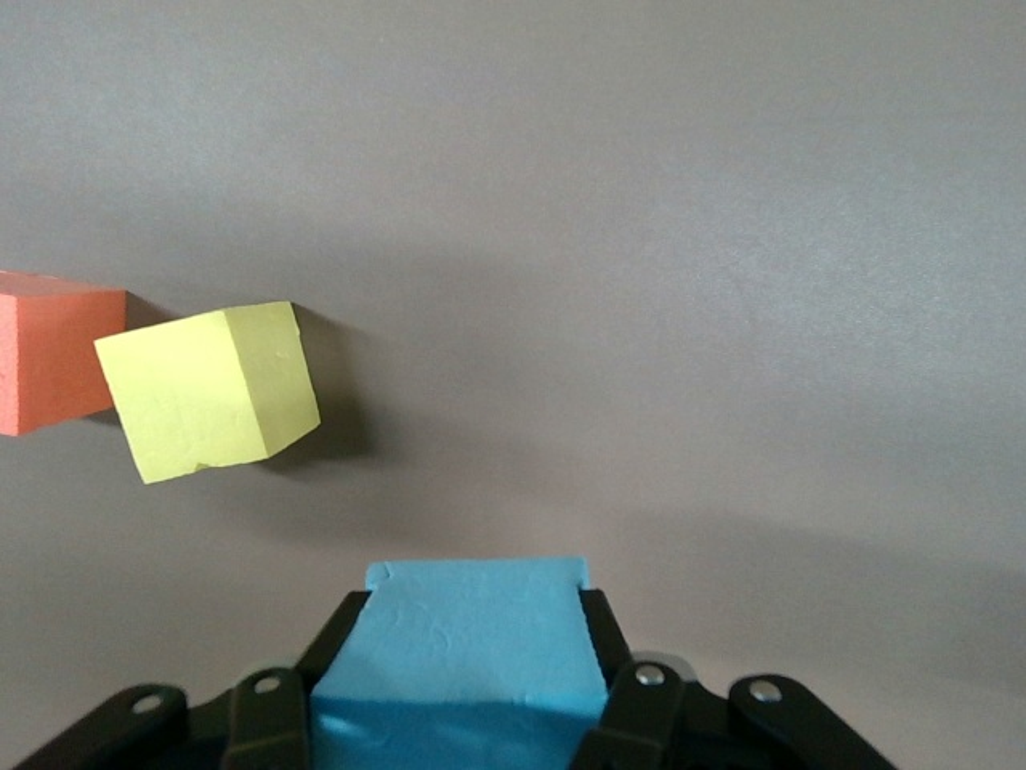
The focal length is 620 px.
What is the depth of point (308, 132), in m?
0.282
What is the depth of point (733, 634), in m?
0.308
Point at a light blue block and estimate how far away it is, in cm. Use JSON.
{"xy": [465, 669], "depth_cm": 11.9}
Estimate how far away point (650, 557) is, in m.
0.305
